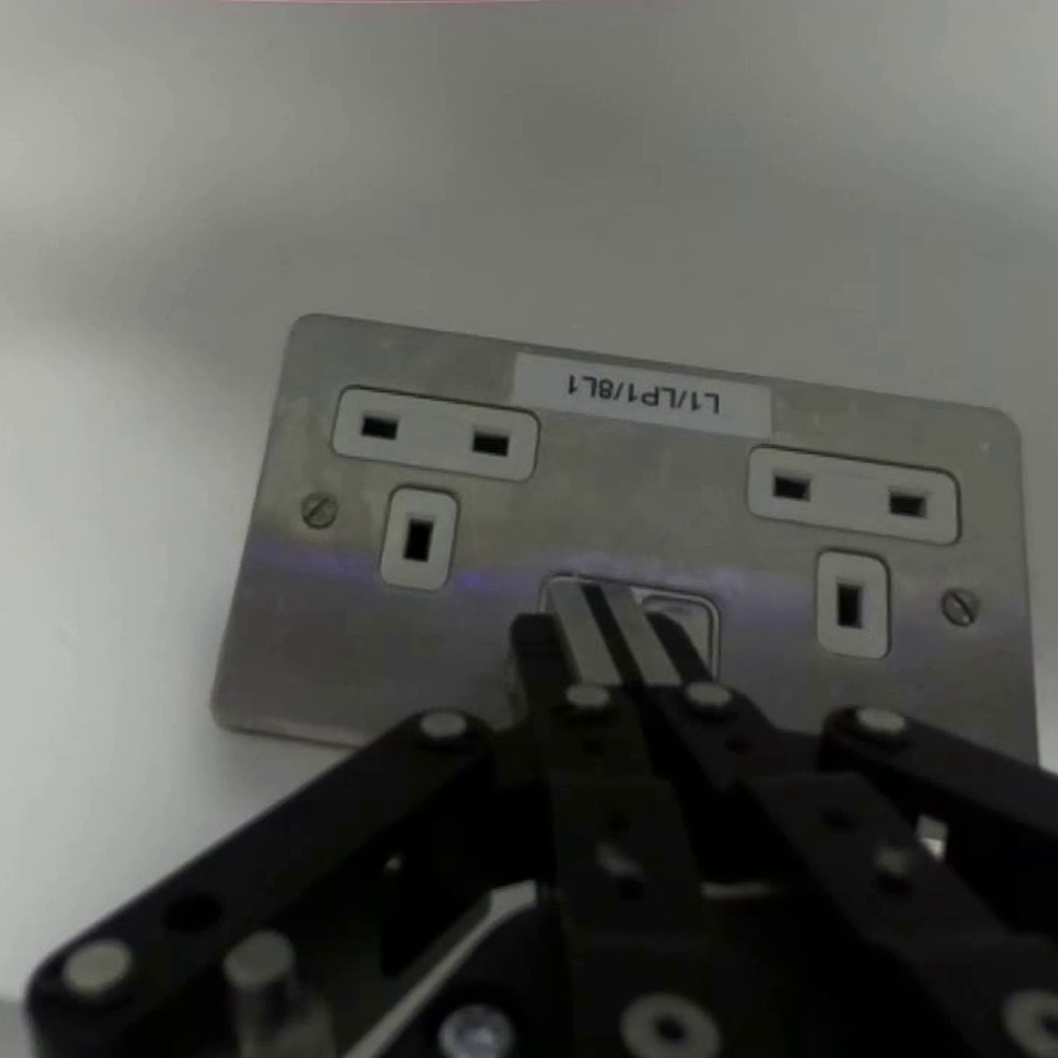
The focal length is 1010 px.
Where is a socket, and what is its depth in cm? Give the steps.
Pixel: (628, 506)
Edge pixels: (249, 519), (1032, 629)
Size in pixels = sqrt((1032 - 249)^2 + (629 - 519)^2) = 791 px
True size: about 14.6 cm
Depth = focal length * true size / size in pixels = 1010 * 14.6 / 791 = 18.6 cm
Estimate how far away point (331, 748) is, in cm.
18.0
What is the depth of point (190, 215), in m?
0.218
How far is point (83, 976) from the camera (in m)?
0.082
